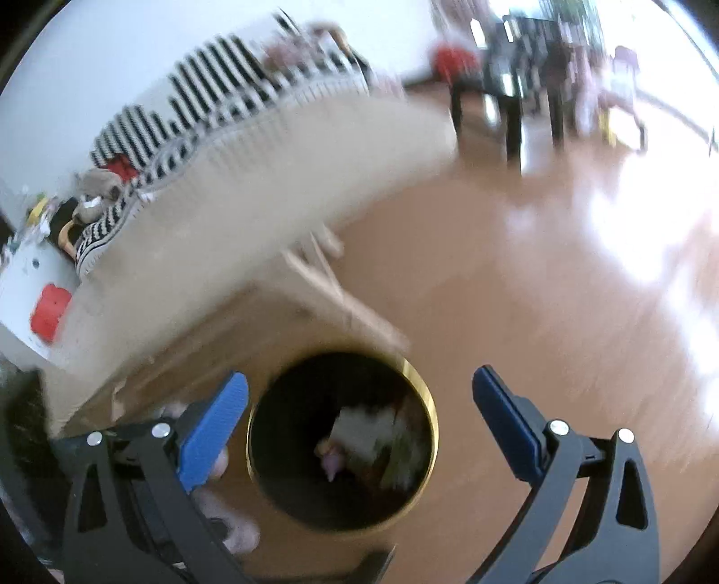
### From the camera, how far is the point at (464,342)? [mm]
606 mm

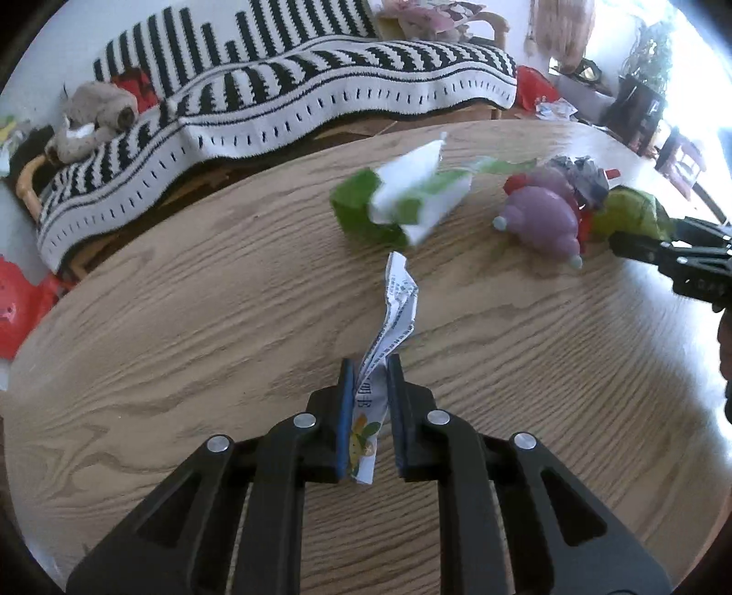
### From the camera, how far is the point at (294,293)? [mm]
161 mm

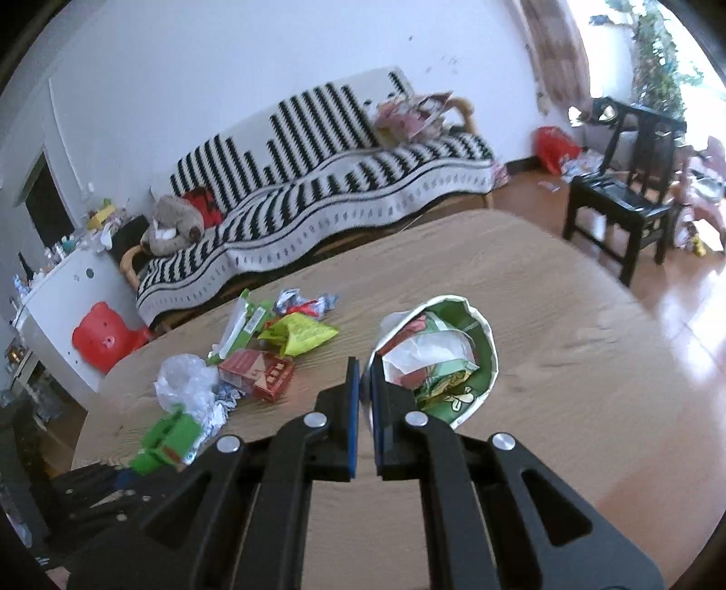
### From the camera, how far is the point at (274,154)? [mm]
1258 mm

